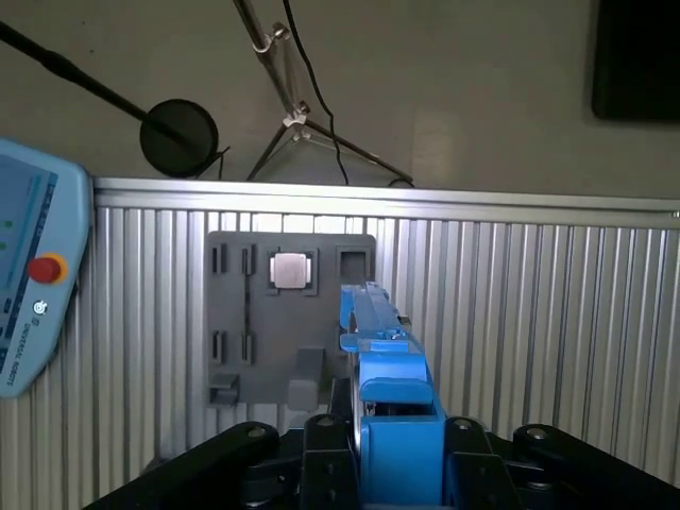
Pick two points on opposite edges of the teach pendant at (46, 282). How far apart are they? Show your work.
Actual span ≈ 24.5 cm
Opposite edges: (46, 154), (46, 364)
Span in pixels = 364 - 154 = 210 px
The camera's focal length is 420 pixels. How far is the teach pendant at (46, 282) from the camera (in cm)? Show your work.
Distance = focal length * actual span / span in pixels = 420 * 24.5 / 210 = 49.0 cm
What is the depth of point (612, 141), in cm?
131.6
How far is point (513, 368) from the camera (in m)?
0.535
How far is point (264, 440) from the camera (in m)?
0.105
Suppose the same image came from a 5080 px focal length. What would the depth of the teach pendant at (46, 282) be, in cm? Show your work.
Distance = focal length * actual span / span in pixels = 5080 * 24.5 / 210 = 592.7 cm
